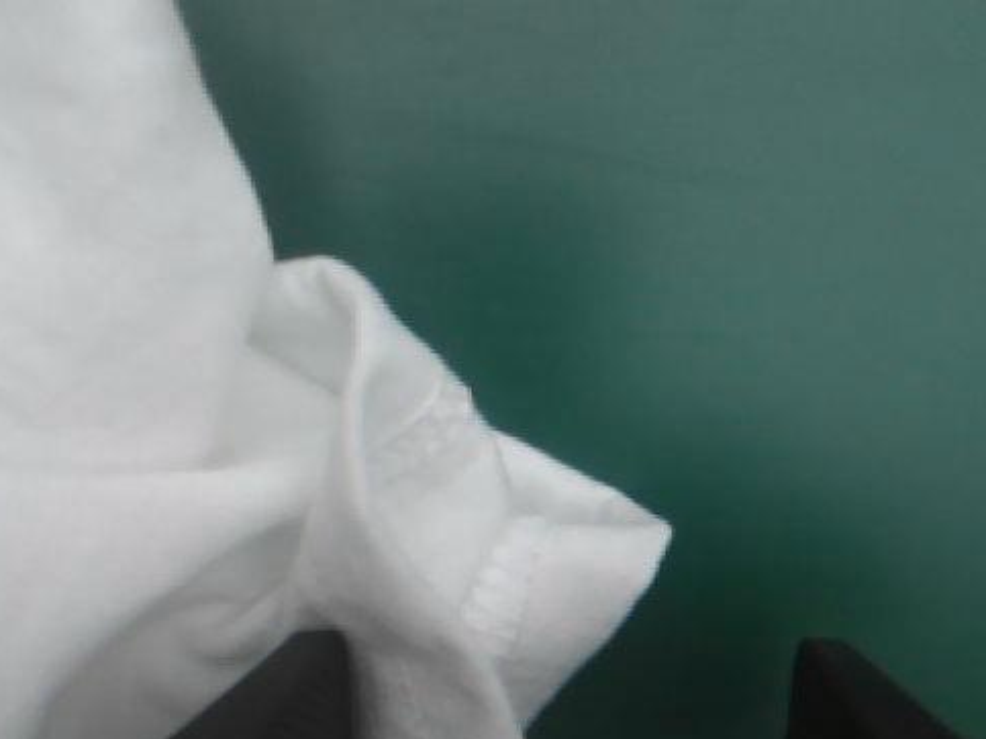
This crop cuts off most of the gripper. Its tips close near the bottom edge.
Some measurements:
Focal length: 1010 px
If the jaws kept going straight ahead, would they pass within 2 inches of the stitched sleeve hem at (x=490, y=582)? Yes
